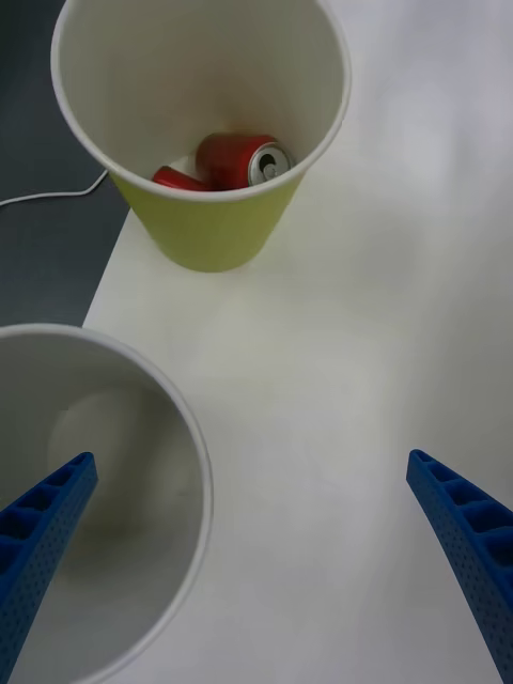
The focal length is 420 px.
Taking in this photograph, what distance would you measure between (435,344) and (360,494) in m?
0.20

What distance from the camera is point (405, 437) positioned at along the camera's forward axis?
1.625 feet

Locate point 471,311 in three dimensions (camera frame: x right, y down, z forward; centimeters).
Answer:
(27.8, -4.2, 53.6)

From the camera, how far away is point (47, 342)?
0.28m

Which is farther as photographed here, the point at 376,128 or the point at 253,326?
the point at 376,128

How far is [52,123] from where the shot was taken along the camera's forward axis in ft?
1.92

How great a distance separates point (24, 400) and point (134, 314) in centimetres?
15.4

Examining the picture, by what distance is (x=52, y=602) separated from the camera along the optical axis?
31.1 cm

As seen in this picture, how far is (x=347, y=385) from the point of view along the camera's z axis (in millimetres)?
500

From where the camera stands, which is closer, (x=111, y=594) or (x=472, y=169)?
(x=111, y=594)

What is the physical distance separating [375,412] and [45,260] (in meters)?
0.44

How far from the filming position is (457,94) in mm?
590

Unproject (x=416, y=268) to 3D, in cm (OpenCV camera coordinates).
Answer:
(20.8, -9.7, 53.9)

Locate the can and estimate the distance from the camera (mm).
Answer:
(243, 161), 407 mm

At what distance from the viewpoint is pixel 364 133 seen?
22.30 inches

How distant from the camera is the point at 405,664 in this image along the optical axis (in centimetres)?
44.8

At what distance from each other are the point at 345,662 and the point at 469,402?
1.058ft

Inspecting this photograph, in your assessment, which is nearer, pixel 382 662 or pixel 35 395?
pixel 35 395
